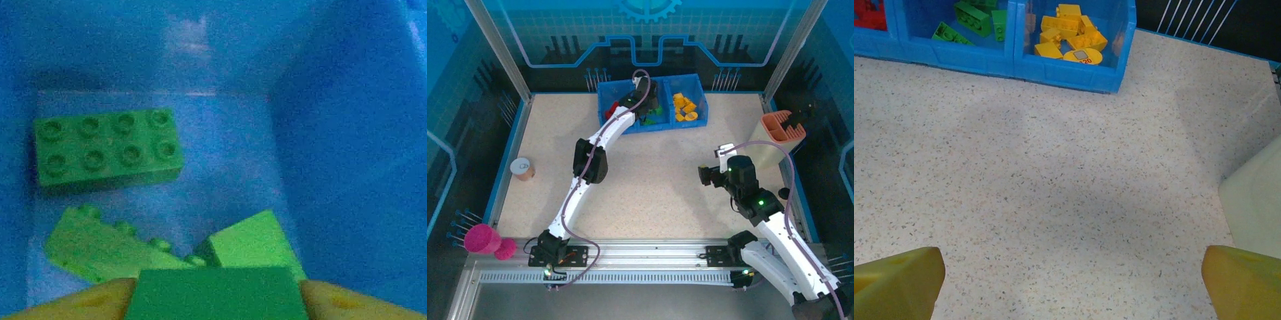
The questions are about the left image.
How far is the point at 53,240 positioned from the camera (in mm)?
159

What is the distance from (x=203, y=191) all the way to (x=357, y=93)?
89 millimetres

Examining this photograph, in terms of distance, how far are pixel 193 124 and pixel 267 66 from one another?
49 millimetres

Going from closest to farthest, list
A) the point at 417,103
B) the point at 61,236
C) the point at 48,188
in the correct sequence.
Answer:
the point at 417,103
the point at 61,236
the point at 48,188

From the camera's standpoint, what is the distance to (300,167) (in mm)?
213

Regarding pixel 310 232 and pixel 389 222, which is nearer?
pixel 389 222

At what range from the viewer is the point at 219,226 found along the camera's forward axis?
0.694 ft

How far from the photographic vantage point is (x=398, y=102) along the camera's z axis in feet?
0.482

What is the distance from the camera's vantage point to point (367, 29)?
0.161 meters

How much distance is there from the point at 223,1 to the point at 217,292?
0.124 m

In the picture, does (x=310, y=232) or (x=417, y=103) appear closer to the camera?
(x=417, y=103)

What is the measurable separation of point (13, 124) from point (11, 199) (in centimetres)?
2.7

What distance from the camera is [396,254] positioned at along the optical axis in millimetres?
151

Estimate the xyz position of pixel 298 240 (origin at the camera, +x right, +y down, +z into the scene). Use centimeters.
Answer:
(4.4, 4.1, 21.9)

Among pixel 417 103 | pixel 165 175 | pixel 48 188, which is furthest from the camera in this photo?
pixel 165 175

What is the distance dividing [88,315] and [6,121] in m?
0.088

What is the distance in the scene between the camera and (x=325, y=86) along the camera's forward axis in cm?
19.0

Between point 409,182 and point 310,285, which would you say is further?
point 409,182

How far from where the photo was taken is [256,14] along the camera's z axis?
17.8 centimetres

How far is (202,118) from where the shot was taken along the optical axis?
0.754ft

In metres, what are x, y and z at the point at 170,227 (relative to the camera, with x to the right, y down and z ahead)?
(-0.021, 0.032, 0.204)

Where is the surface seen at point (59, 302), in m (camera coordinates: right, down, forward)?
(-0.029, 0.026, 0.079)

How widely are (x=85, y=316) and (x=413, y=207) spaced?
11.3cm
